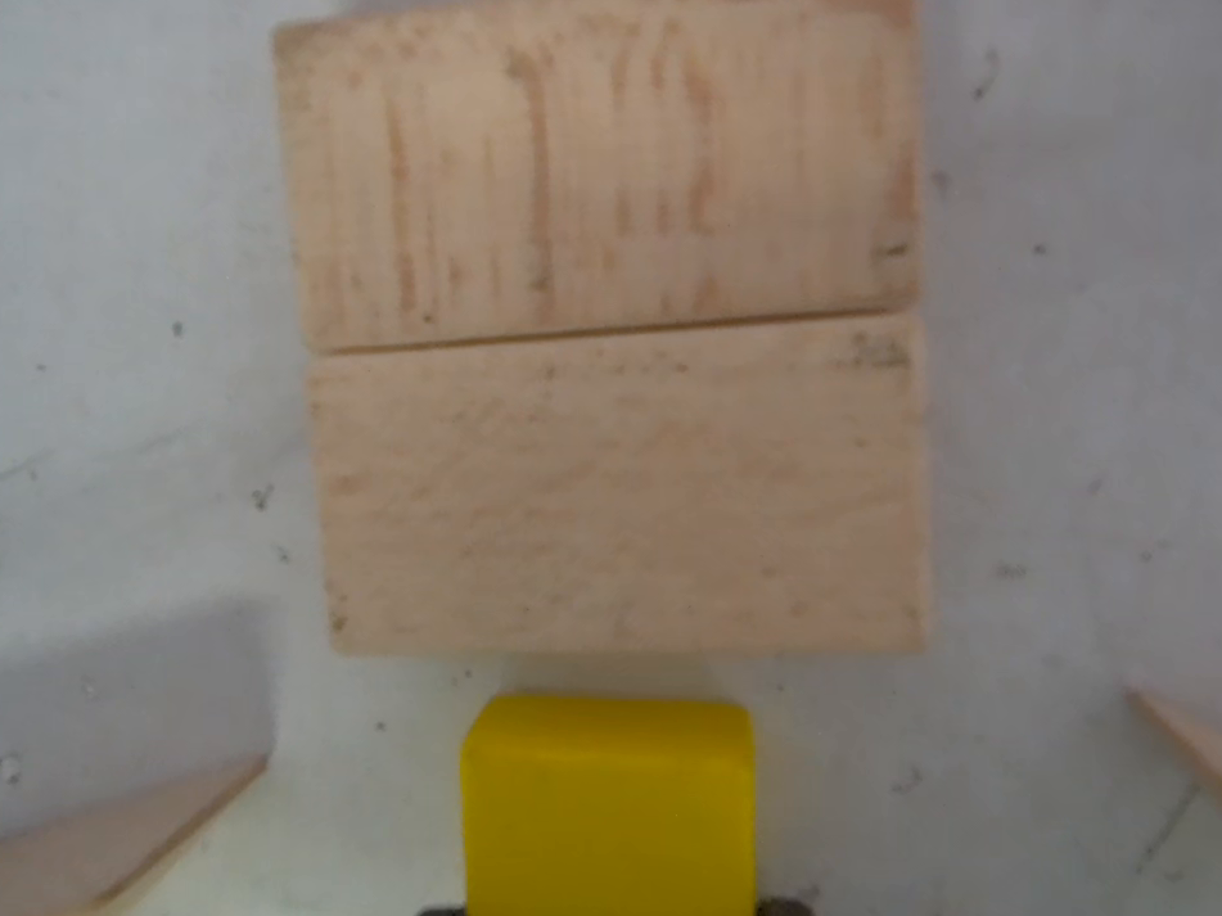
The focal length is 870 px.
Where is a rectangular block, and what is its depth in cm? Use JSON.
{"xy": [623, 153], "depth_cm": 8.0}
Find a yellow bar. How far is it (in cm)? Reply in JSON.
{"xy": [607, 790], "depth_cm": 8.6}
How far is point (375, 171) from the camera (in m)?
0.085
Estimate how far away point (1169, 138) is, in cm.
8.5
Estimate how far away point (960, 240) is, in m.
0.090
